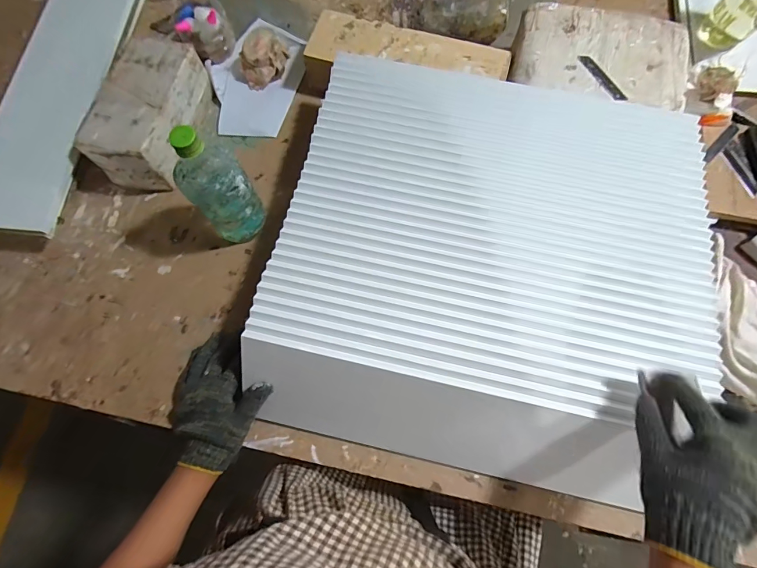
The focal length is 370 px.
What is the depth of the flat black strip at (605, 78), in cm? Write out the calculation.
Edge pixels: (581, 55), (623, 101)
Physical size ≈ 9.8 cm
Size in the image = √((623 − 581)² + (101 − 55)²) = 62 px
Depth = focal length × physical size ÷ size in the image = 370 × 9.8 ÷ 62 = 58.5 cm
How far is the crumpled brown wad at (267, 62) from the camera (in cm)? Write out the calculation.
Edge pixels: (261, 27), (261, 89)
Physical size ≈ 11.1 cm
Size in the image = 89 − 27 = 62 px
Depth = focal length × physical size ÷ size in the image = 370 × 11.1 ÷ 62 = 66.2 cm
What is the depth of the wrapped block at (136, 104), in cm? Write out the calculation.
Edge pixels: (194, 49), (110, 179)
Physical size ≈ 25.3 cm
Size in the image = √((194 − 110)² + (179 − 49)²) = 155 px
Depth = focal length × physical size ÷ size in the image = 370 × 25.3 ÷ 155 = 60.4 cm
